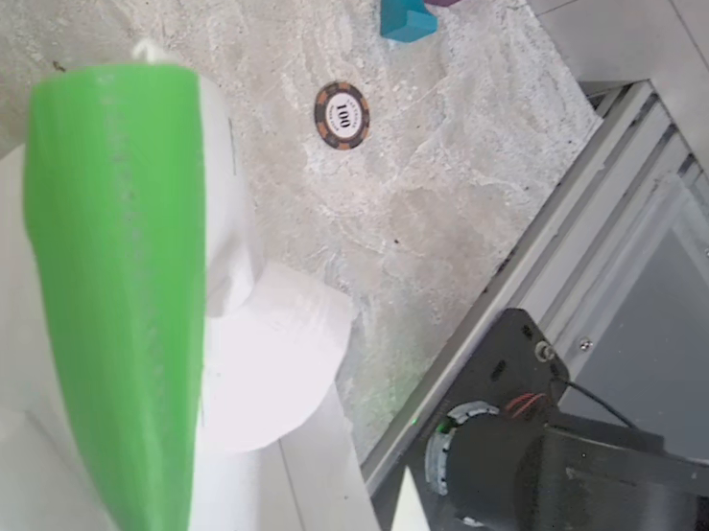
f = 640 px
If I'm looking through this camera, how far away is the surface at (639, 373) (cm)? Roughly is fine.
57

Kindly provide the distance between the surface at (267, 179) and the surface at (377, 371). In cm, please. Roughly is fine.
14

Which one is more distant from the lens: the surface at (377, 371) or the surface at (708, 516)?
surface at (377, 371)

